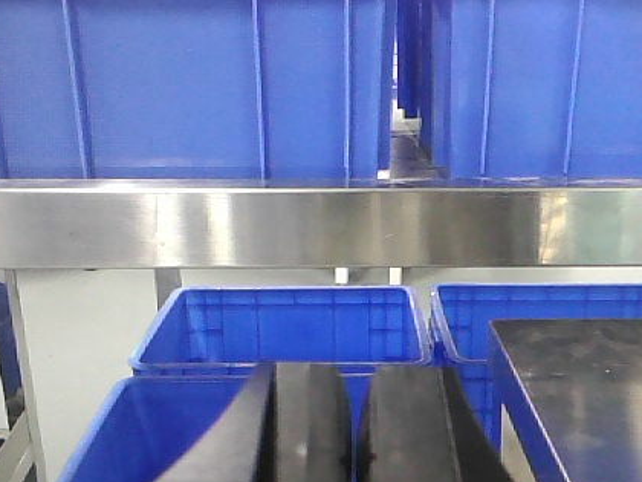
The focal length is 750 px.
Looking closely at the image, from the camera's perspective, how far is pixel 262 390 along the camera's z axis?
0.360 feet

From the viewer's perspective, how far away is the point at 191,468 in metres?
0.09

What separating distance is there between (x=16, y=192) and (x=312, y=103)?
0.723ft

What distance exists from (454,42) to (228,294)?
0.81 meters

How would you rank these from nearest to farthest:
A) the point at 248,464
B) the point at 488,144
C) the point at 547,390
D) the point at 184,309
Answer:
the point at 248,464 < the point at 547,390 < the point at 488,144 < the point at 184,309

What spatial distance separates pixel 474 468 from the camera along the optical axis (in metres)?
0.09

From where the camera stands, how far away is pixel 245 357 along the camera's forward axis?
132.8 cm

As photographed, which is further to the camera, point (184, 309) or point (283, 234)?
point (184, 309)

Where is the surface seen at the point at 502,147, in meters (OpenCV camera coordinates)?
(0.142, -0.074, 0.596)

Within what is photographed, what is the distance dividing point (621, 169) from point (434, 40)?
180mm

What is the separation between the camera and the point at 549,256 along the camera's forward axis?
55.7cm

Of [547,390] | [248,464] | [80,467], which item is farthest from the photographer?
[80,467]

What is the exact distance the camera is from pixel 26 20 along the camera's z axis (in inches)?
21.93

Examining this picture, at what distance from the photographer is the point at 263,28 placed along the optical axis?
21.82 inches

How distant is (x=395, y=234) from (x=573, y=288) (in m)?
0.75

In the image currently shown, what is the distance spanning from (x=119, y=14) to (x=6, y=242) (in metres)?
0.18

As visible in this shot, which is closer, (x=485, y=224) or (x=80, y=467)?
(x=485, y=224)

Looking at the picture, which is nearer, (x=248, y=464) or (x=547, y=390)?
(x=248, y=464)

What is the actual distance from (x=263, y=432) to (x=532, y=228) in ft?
1.58

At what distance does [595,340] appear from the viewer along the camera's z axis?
21.83 inches

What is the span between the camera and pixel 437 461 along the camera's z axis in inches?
3.63

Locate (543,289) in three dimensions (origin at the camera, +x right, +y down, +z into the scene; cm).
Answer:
(35.8, 7.9, 121.7)

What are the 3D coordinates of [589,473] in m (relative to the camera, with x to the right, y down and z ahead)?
(0.142, 0.123, 0.400)
